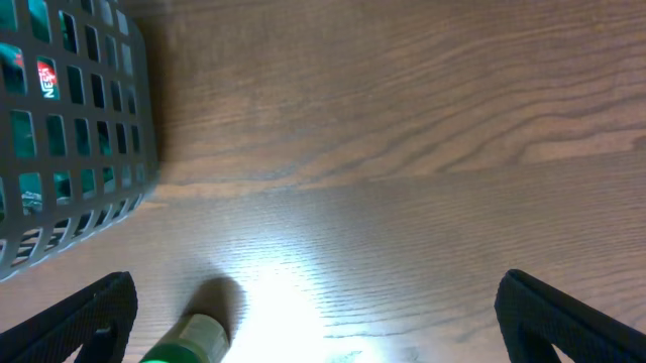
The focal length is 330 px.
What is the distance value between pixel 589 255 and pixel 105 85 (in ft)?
1.525

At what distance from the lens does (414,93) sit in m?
0.320

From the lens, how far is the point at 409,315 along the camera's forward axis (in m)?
0.342

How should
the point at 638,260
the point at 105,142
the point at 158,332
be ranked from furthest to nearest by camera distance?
the point at 158,332, the point at 638,260, the point at 105,142

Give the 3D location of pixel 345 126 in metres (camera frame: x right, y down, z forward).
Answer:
(0.026, -0.054, 0.329)

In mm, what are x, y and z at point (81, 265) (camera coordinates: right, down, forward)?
(-275, 99, 374)

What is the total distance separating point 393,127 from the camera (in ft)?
1.065

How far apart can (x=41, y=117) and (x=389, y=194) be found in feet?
0.915

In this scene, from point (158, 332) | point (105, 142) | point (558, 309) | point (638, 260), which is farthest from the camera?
point (158, 332)

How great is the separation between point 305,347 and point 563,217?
0.296 m

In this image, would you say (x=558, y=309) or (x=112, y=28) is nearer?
(x=558, y=309)

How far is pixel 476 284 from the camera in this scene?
332mm

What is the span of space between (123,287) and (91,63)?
0.751 feet

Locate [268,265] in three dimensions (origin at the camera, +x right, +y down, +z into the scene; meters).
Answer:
(-0.055, 0.092, 0.352)

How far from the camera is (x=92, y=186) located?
0.800 ft

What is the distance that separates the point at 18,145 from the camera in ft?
0.611

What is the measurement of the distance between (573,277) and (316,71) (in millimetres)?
328

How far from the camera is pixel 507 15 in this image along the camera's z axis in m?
0.304

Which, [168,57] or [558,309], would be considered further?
[168,57]

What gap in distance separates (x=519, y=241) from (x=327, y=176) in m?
0.201

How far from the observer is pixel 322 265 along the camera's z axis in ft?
1.135

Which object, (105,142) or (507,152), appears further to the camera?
(507,152)

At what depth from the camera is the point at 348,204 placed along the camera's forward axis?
1.104 feet
